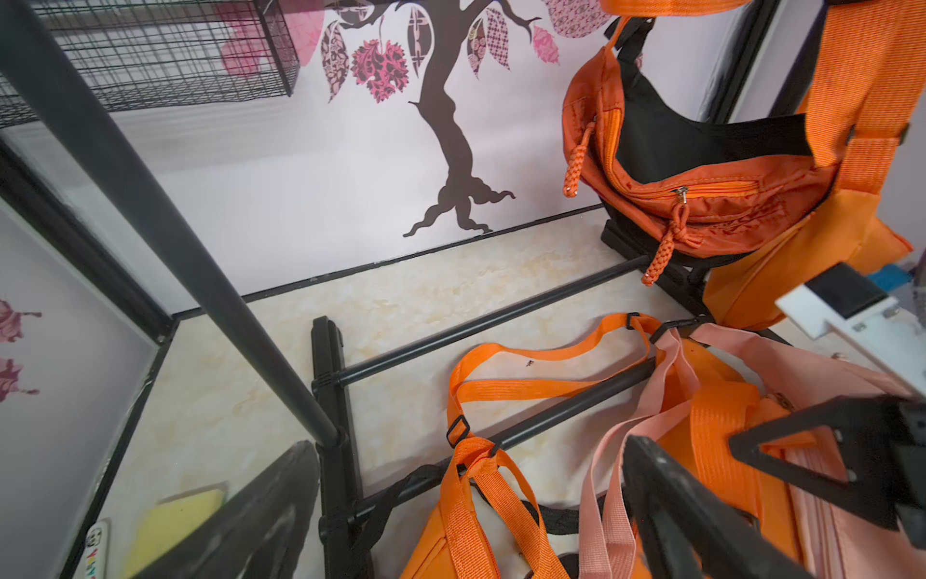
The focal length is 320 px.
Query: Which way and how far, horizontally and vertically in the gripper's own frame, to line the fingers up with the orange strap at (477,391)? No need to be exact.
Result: 2cm right, 23cm down
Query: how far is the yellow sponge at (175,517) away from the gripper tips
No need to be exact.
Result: approx. 43cm
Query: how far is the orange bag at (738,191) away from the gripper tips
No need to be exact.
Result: approx. 38cm
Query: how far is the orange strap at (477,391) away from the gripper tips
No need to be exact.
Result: approx. 34cm
